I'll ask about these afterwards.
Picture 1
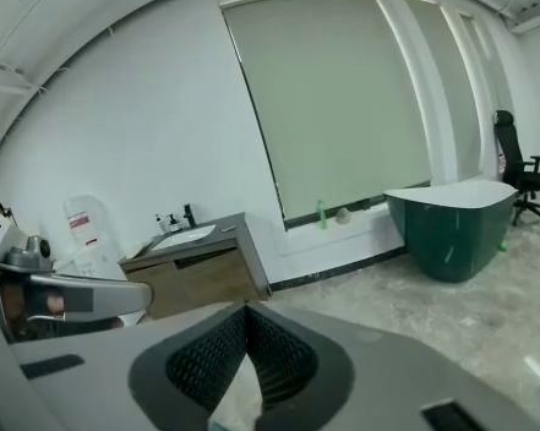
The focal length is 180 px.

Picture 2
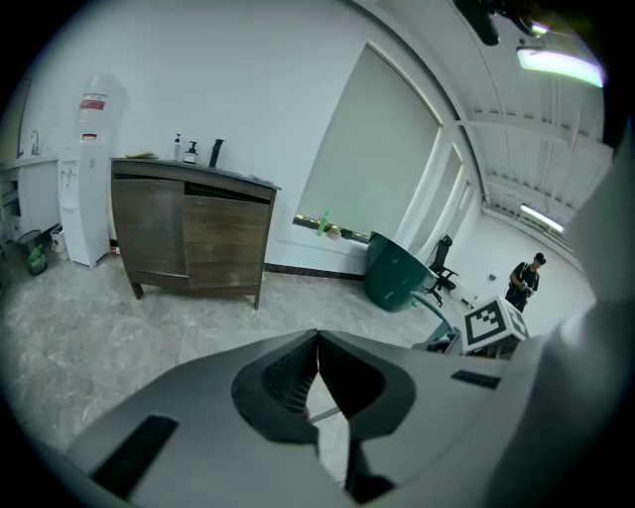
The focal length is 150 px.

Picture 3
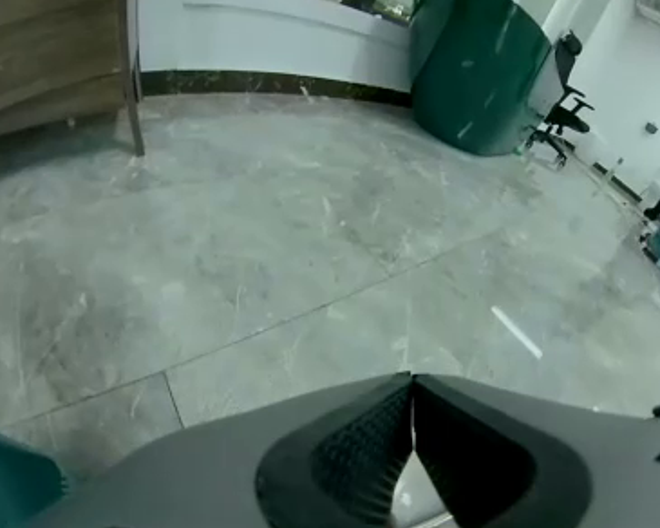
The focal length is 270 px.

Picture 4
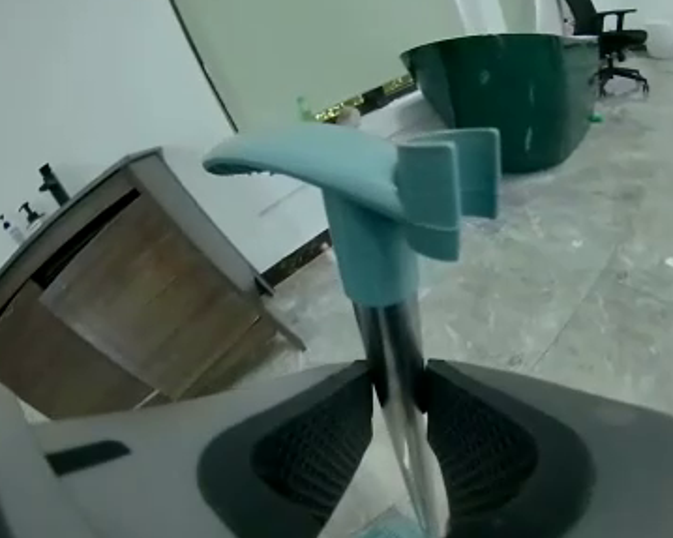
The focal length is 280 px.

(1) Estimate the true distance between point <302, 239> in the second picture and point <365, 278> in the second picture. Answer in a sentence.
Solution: A string stretched from point <302, 239> in the second picture to point <365, 278> in the second picture would measure 86 cm.
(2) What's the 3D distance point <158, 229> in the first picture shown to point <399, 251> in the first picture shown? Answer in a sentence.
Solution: Measured point to point, point <158, 229> in the first picture shown and point <399, 251> in the first picture shown are 215 cm apart.
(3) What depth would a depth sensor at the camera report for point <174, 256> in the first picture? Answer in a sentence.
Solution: The camera sees point <174, 256> in the first picture at a depth of 94 cm.
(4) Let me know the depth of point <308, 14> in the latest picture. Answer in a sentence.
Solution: The distance between the lens and point <308, 14> in the latest picture is 103 cm.
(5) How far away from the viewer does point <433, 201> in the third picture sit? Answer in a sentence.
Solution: From the lens, point <433, 201> in the third picture is about 78 cm away.
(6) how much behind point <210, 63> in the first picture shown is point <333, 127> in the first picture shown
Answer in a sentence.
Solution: The depth gap between point <210, 63> in the first picture shown and the farther point <333, 127> in the first picture shown is 30 cm.
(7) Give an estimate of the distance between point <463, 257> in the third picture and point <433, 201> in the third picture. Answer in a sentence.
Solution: The vector from point <463, 257> in the third picture to point <433, 201> in the third picture has a length of 24 cm.
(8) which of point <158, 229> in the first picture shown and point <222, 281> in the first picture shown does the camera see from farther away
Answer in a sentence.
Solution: As for point <158, 229> in the first picture shown and point <222, 281> in the first picture shown, the farther away is point <158, 229> in the first picture shown.
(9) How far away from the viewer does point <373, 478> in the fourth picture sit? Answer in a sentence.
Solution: In camera coordinates, point <373, 478> in the fourth picture has a depth of 60 cm.
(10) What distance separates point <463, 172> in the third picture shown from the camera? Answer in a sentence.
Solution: From the lens, point <463, 172> in the third picture shown is about 101 cm away.
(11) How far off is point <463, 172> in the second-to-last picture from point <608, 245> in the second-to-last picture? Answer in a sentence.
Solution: A straight line from point <608, 245> in the second-to-last picture to point <463, 172> in the second-to-last picture would be 94 cm long.
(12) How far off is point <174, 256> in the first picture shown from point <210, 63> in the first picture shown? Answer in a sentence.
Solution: Point <174, 256> in the first picture shown lies at a distance from point <210, 63> in the first picture shown of about 140 cm.
